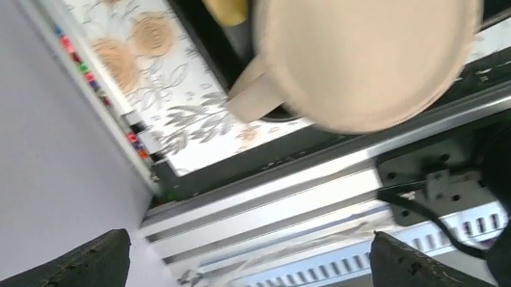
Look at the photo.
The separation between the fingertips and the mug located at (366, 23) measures 9cm.
